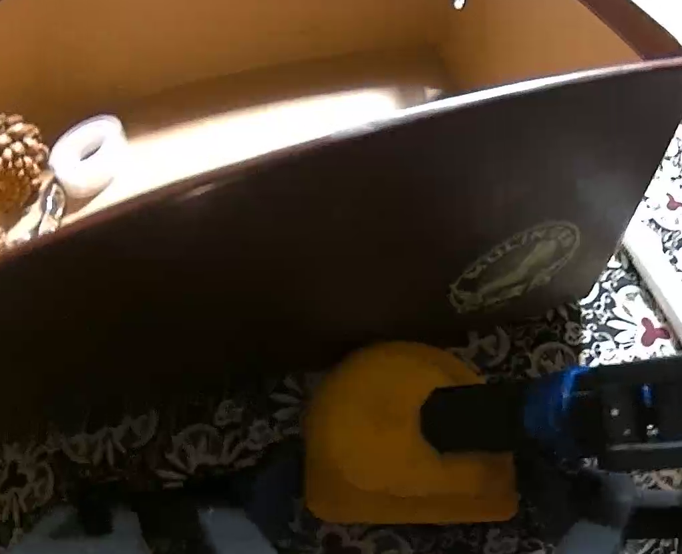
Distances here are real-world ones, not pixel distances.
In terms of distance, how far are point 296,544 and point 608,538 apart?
102 mm

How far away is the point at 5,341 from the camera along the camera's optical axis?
0.08m

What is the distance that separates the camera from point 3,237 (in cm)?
21.2

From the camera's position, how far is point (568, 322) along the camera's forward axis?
17.3 centimetres

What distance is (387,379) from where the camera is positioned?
13.3 cm

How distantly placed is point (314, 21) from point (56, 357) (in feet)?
0.74

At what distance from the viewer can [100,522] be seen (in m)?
0.07

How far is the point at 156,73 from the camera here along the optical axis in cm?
25.3

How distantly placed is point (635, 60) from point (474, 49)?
0.12 m

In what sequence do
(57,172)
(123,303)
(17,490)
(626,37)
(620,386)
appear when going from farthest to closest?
(57,172), (17,490), (626,37), (123,303), (620,386)

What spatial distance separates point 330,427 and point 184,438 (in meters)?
0.06

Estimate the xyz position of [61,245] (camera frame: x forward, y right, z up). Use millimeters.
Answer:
(69, -44, 6)

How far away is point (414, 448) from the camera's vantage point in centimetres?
12.4

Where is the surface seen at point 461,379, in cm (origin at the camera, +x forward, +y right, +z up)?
(13.3, 3.4, -2.8)

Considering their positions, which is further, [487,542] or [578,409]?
[487,542]

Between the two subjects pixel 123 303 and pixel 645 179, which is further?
pixel 645 179

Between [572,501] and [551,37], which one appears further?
[551,37]

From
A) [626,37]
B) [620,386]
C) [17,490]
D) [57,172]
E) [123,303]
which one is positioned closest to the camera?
[620,386]

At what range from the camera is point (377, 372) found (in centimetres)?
13.4

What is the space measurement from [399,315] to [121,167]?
17.3 cm

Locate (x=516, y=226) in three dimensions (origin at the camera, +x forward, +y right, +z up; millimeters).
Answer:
(116, 43, 13)

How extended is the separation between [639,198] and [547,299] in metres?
0.05

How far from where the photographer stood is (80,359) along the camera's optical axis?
10.0 centimetres
